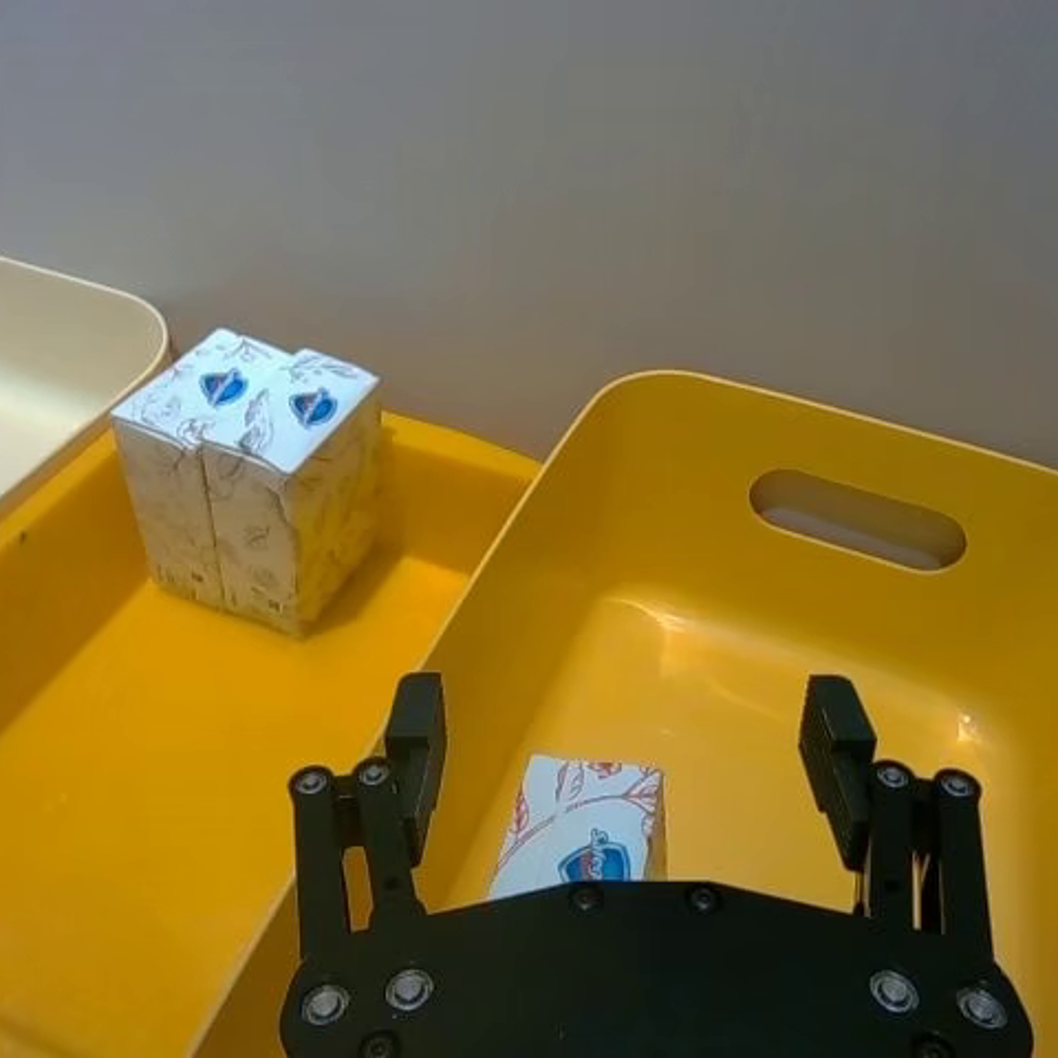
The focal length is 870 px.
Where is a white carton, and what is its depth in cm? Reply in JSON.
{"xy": [591, 816], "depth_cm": 20.9}
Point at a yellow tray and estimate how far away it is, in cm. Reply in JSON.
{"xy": [87, 739], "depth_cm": 31.9}
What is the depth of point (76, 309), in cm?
40.3
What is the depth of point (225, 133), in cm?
31.7
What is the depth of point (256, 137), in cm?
31.4
